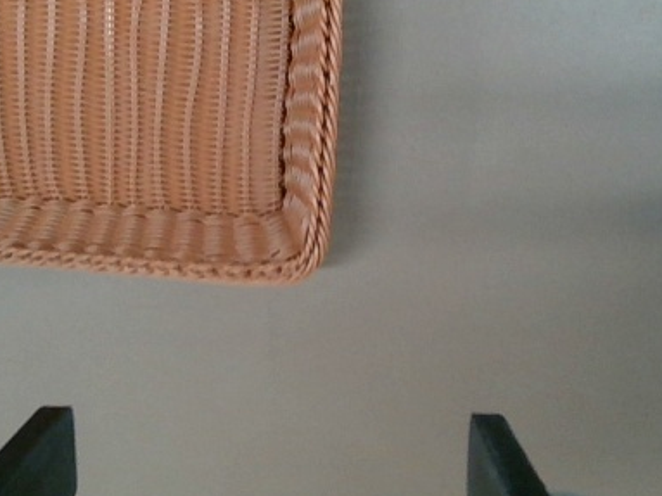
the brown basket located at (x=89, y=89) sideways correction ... left 6.4 in
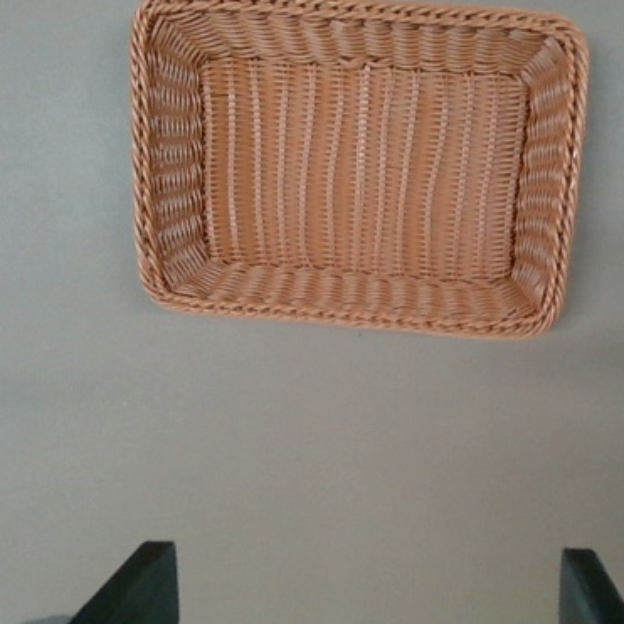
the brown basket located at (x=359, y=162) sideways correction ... left 1.4 in
